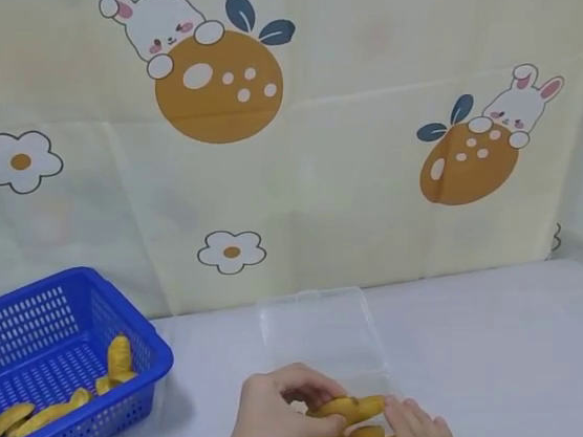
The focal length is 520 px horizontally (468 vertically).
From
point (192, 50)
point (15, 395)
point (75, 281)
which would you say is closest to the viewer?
point (192, 50)

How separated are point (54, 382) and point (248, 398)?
326 millimetres

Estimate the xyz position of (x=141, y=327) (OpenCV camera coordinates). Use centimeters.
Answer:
(-17.5, 14.0, 58.7)

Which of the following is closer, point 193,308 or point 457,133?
point 457,133

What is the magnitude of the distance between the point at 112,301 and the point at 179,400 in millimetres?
156

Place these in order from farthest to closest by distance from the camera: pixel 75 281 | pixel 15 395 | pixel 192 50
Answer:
pixel 75 281 → pixel 15 395 → pixel 192 50

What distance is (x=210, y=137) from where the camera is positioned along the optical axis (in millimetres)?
566

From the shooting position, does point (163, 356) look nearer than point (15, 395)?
Yes

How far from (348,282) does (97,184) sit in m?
0.393

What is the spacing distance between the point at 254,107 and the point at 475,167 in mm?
311

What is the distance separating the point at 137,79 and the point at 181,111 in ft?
0.195

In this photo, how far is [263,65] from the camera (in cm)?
52.4

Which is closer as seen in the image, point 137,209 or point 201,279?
point 137,209

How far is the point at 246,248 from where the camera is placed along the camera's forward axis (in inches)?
26.62

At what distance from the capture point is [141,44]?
1.598 feet

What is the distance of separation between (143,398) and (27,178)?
309mm

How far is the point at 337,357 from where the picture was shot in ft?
2.145

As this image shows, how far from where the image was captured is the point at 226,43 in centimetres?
50.3

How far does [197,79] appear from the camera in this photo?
51.7cm

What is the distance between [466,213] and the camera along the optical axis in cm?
74.0

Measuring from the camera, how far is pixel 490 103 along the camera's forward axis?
0.638 metres

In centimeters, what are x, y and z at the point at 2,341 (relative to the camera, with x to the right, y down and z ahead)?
(-38.3, 18.1, 64.8)

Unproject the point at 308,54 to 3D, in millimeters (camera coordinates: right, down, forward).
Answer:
(16, -188, 533)
